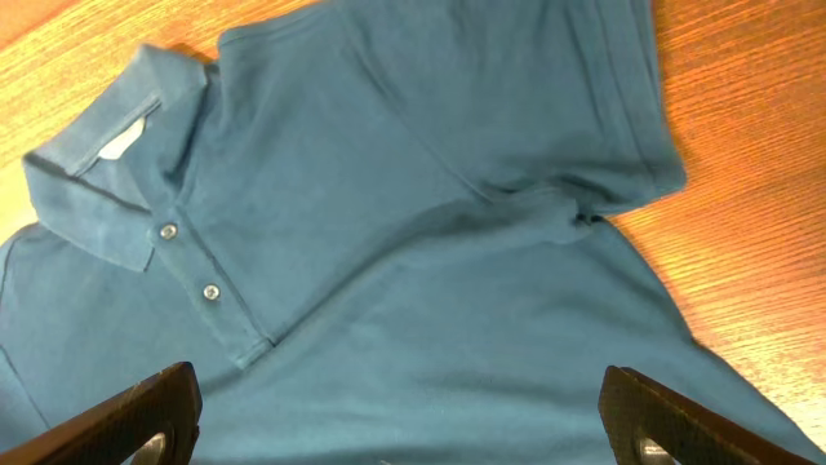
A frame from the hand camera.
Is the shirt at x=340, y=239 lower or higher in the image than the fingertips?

Higher.

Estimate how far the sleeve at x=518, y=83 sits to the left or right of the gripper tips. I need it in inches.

2.8 inches to the right.

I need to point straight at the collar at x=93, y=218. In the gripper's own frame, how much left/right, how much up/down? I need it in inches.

10.3 inches to the left; 2.4 inches down.

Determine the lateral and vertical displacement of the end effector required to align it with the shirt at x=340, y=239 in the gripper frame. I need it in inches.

2.0 inches to the left; 2.4 inches down.

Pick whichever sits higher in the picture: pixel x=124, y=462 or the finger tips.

The finger tips.

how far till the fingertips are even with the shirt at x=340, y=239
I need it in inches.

8.1 inches.

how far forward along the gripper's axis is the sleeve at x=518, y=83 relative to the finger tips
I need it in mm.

223 millimetres.

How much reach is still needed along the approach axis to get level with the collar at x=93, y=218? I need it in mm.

242 millimetres.

